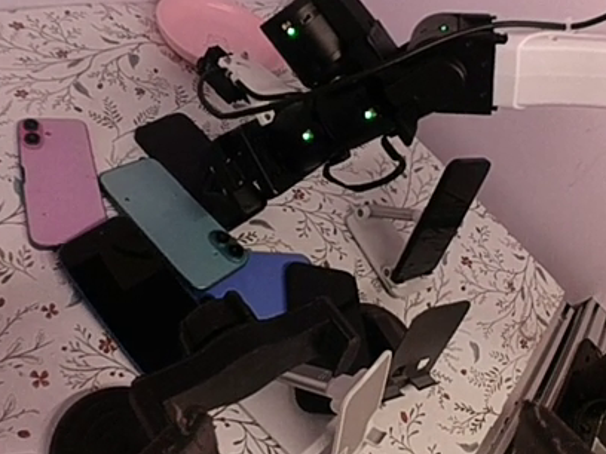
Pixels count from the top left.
Prompt: Measure how far the surface at (121, 40) and the surface at (516, 165) are from each other. Roughly is fine. Tell me briefly.
Response: They're about 596 mm apart.

Prompt: Measure how far the surface at (520, 248) and the surface at (403, 356) are from each other. Roughly is fine. Tell me briefly.
Response: They're about 389 mm apart.

Prompt: Measure how far the surface at (144, 417) and the surface at (501, 334) are from each other. Roughly is fine. Tell me briefly.
Response: They're about 506 mm apart.

Prompt: Which is nearer to the camera, would you say: the surface at (121, 40) or the surface at (520, 248)? Tell me briefly.
Response: The surface at (121, 40), it seems.

Prompt: How far back from the lens is the surface at (516, 165)? Roughly is fine. Tell me briefly.
Response: Approximately 728 mm.

Prompt: Determine whether the surface at (144, 417) is positioned farther from the camera than the surface at (129, 281). (yes/no)
Response: No.

